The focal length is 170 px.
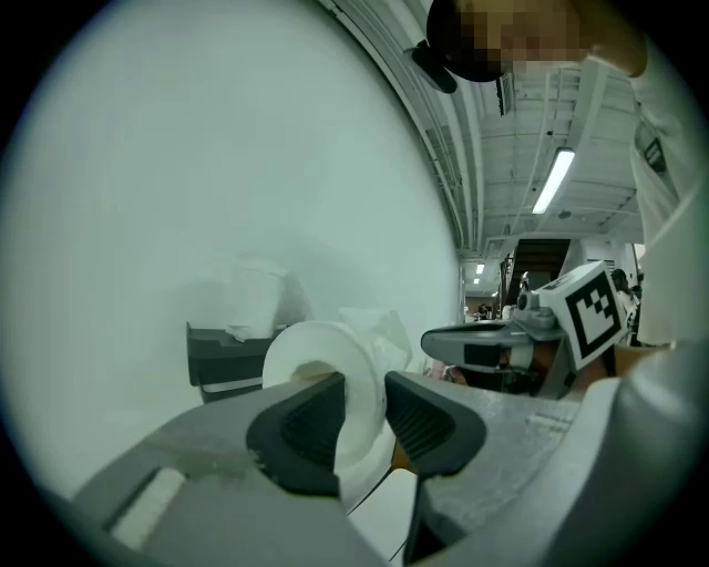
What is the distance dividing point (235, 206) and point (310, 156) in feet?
0.746

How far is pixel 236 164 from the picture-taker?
0.670ft

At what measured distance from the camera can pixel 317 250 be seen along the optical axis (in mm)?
361

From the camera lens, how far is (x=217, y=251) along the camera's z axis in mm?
201

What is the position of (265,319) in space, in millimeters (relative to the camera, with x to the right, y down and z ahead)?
(-115, 43, 196)

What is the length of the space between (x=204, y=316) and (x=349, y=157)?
1.801ft

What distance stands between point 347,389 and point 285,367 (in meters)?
0.046

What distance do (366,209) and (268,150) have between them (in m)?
0.336

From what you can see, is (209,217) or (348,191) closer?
(209,217)

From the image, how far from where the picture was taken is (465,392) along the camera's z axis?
6.1 centimetres

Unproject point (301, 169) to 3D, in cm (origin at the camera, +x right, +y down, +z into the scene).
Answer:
(-11.8, -25.3, 31.3)

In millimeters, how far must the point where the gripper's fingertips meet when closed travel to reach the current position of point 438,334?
99

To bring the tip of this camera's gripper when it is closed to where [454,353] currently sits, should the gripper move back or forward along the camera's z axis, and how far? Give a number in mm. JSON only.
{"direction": "forward", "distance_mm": 42}

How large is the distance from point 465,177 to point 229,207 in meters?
2.262

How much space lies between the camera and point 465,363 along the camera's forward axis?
0.145 metres

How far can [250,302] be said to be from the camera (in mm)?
184

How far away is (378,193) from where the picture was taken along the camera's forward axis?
58.4cm

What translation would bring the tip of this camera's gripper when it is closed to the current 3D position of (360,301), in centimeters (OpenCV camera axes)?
(0.6, -0.6, 38.2)

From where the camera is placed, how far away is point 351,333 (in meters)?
0.101

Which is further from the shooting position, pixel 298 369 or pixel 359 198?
pixel 359 198

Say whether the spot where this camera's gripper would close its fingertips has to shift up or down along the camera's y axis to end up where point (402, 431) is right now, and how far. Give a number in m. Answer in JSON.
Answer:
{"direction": "down", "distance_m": 0.032}

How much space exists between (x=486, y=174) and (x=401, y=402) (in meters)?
2.651

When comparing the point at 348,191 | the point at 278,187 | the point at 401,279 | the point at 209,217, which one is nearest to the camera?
the point at 209,217

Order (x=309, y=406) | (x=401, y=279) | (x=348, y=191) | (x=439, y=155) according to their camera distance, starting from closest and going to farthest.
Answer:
(x=309, y=406) → (x=348, y=191) → (x=401, y=279) → (x=439, y=155)

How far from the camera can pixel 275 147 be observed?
0.255 metres

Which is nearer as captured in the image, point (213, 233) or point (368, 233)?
point (213, 233)

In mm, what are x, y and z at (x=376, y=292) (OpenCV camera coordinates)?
(68, 24, 562)
